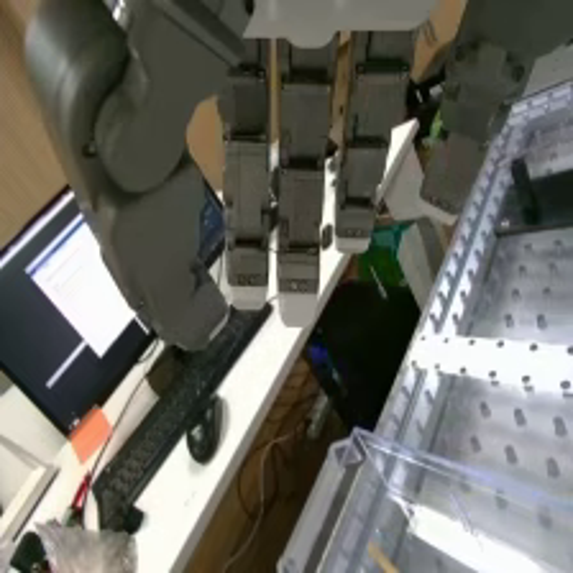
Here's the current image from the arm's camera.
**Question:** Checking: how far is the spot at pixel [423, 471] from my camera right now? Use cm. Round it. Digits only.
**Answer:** 25

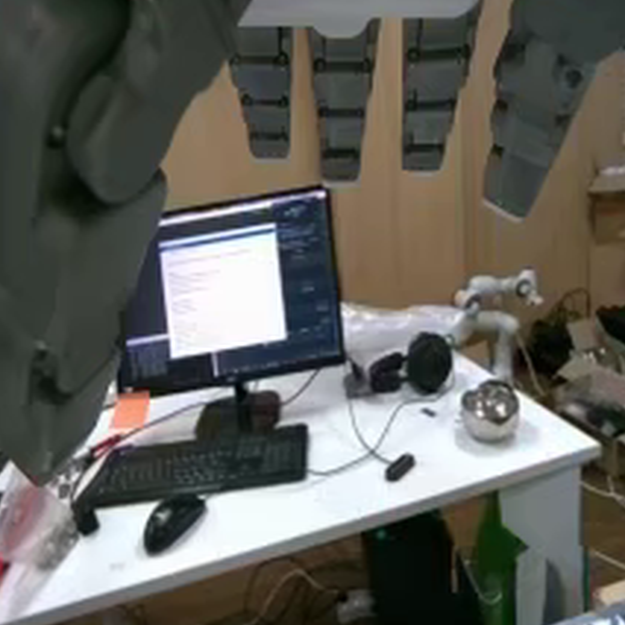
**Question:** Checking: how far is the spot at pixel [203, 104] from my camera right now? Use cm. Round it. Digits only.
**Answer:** 248

